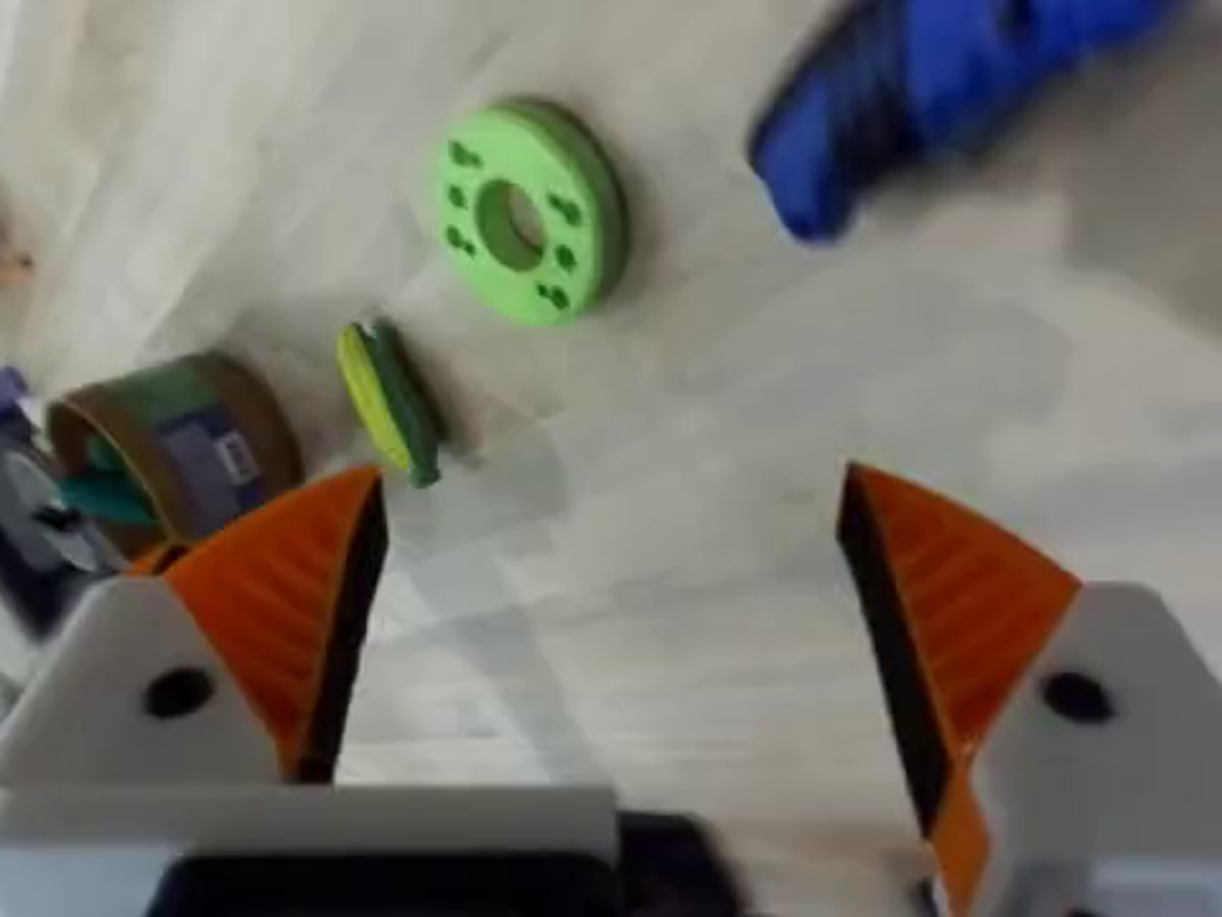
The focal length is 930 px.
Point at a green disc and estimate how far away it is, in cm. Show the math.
Pixel: (520, 156)
Endpoints: (471, 116), (589, 306)
Size in pixels = √((589 - 471)² + (306 - 116)²) = 224 px
Physical size ≈ 8.6 cm
Depth = focal length · physical size / size in pixels = 930 · 8.6 / 224 = 35.7 cm
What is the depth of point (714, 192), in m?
0.33
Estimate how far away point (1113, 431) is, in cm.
28.9
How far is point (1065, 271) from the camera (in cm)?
27.5
